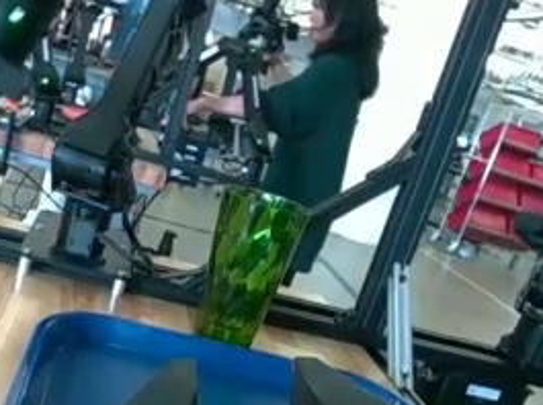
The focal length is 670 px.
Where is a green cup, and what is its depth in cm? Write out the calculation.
Pixel: (261, 219)
Endpoints: (212, 258), (281, 277)
Size in the image = √((281 − 212)² + (277 − 258)²) = 72 px
Actual size ≈ 7.5 cm
Depth = focal length × actual size / size in the image = 670 × 7.5 / 72 = 69.8 cm
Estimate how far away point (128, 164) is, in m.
0.74
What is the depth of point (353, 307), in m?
0.85
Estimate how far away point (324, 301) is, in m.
0.90
